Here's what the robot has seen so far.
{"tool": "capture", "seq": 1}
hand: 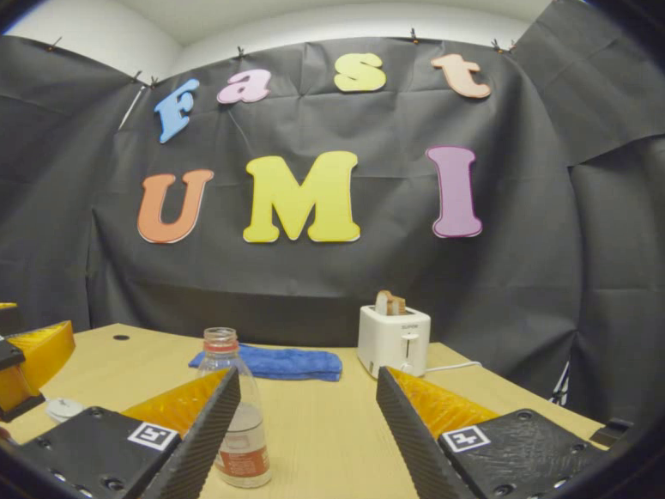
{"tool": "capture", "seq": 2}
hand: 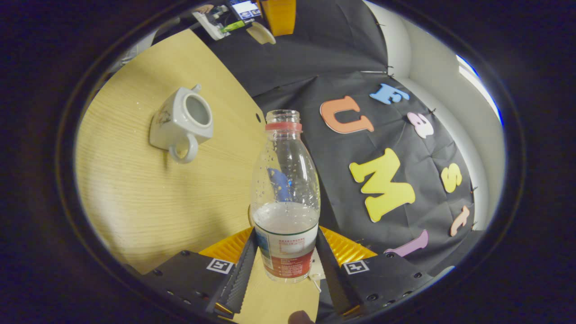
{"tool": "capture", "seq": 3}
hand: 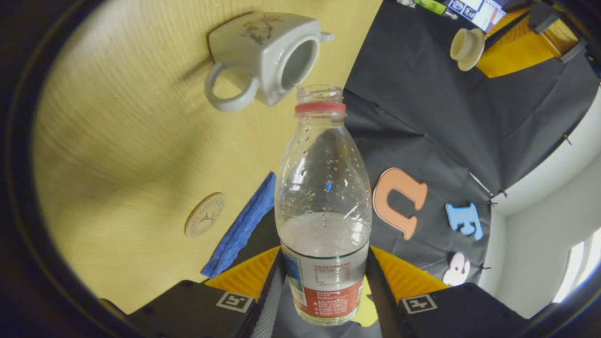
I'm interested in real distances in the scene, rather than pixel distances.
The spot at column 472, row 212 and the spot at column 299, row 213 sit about 1509 millimetres from each other.
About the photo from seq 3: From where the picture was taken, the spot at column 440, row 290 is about 60 millimetres away.
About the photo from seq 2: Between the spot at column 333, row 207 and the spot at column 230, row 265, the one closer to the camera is the spot at column 230, row 265.
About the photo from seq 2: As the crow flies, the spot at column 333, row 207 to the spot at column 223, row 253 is 635 millimetres.
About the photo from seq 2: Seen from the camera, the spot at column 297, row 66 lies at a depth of 833 millimetres.
